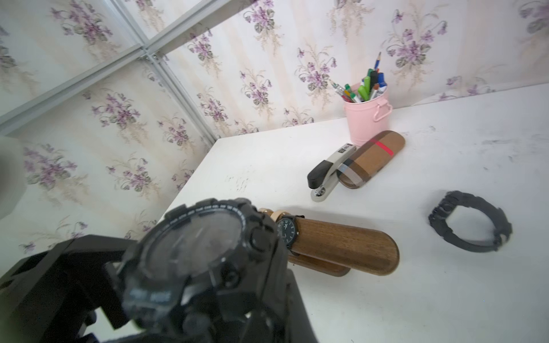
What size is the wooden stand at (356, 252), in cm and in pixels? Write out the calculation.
Real size ~ 13.4 cm
Endpoints: (294, 242), (398, 260)
Size in pixels = sqrt((398 - 294)**2 + (260 - 242)**2) = 106 px
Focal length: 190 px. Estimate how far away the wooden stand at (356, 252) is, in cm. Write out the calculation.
Distance = focal length * real size / size in pixels = 190 * 13.4 / 106 = 24.0 cm
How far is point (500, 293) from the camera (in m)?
0.231
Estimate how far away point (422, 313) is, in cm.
24.6
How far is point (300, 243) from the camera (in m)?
0.288
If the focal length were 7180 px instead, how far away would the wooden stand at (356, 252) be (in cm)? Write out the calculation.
Distance = focal length * real size / size in pixels = 7180 * 13.4 / 106 = 907.7 cm
